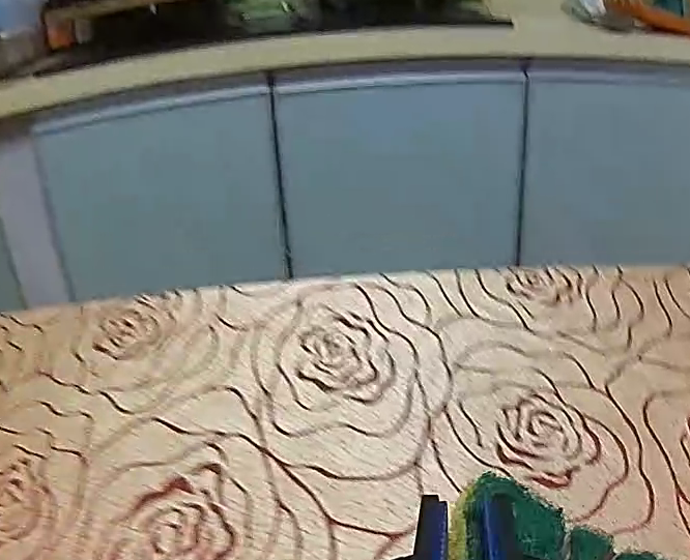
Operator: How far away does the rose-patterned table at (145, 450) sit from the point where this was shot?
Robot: about 0.287 meters
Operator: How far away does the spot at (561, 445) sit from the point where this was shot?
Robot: about 0.265 meters
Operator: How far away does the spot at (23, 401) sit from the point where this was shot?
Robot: about 0.333 meters
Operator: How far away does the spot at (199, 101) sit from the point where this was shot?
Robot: about 0.852 meters
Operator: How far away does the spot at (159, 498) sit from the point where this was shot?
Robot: about 0.260 meters
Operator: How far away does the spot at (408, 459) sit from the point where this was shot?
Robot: about 0.268 meters
